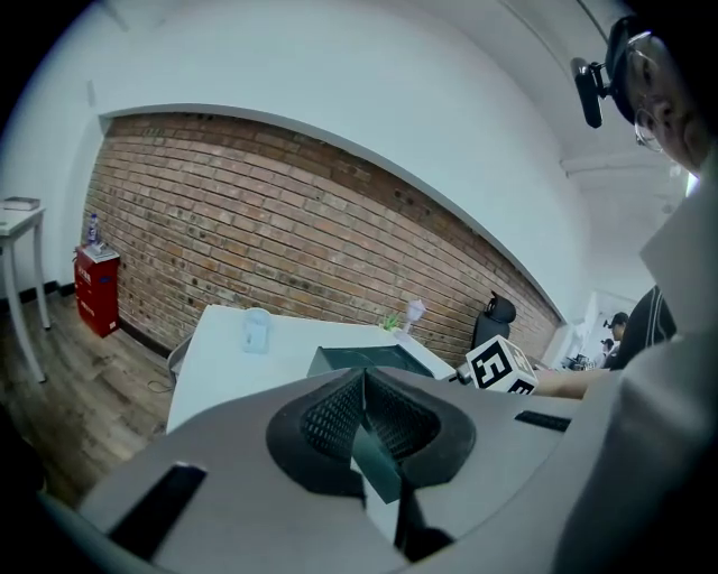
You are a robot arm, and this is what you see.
box pixel - (365, 360)
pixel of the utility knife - No utility knife visible.
